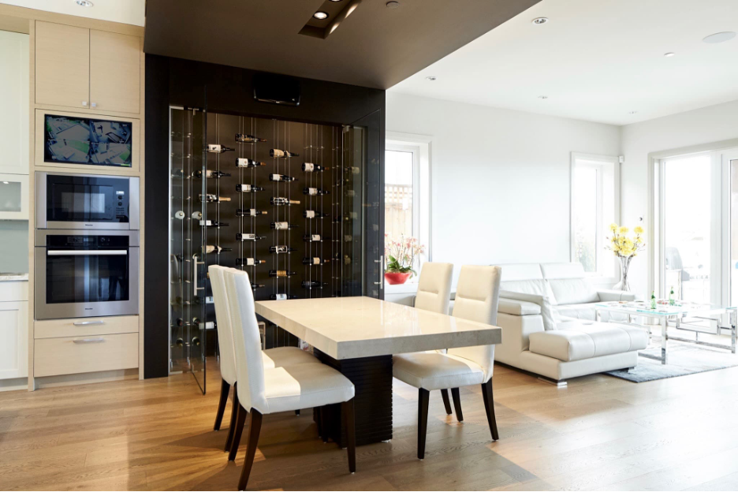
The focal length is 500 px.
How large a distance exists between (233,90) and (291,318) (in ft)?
8.31

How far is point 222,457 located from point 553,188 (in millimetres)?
5744

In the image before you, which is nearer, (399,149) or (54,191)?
(54,191)

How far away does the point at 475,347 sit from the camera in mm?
2893

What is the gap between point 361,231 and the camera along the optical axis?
4.38 meters

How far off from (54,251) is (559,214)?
19.5ft

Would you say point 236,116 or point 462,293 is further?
point 236,116

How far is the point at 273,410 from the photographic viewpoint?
2.20 meters

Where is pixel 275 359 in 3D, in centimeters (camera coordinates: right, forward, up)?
(-52, 278, -64)

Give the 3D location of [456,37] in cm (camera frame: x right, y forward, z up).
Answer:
(64, 363, 152)

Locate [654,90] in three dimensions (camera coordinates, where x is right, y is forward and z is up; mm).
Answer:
(3234, 5629, 1762)

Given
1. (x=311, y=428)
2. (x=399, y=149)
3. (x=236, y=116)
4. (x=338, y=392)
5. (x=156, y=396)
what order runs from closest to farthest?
(x=338, y=392) → (x=311, y=428) → (x=156, y=396) → (x=236, y=116) → (x=399, y=149)

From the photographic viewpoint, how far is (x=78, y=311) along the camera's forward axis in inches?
152

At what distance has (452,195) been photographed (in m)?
6.09

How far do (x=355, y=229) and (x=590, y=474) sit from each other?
2661mm

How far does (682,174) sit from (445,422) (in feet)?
18.2

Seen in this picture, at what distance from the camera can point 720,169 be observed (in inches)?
243

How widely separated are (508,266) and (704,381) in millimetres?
2358

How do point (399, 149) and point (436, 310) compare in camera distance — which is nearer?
point (436, 310)

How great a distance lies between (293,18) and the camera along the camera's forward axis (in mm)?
3361

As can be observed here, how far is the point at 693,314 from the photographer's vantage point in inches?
184

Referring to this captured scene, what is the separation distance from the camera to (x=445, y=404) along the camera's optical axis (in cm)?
321

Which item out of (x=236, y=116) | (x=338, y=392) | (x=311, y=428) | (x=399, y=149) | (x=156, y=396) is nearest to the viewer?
(x=338, y=392)
